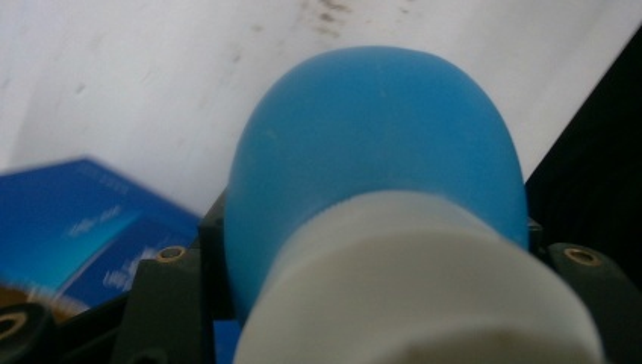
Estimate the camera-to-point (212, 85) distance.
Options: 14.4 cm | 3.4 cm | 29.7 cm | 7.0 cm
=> 29.7 cm
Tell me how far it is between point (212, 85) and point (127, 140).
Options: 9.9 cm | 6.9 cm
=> 9.9 cm
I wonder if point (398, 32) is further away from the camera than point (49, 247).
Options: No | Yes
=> Yes
